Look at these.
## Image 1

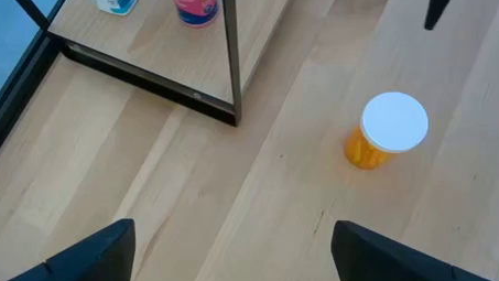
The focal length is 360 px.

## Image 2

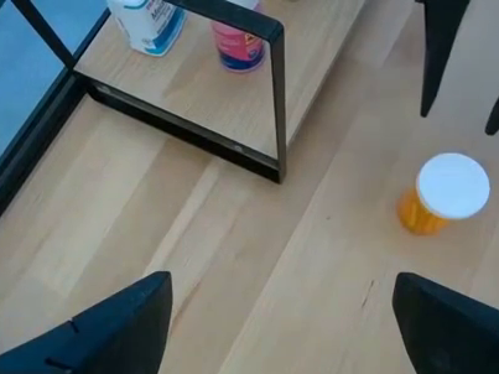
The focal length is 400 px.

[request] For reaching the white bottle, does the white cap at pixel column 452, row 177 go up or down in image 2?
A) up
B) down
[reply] A
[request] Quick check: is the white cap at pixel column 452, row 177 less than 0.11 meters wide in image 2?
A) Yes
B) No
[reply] A
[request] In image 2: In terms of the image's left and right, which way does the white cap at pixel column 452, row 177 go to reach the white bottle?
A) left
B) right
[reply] A
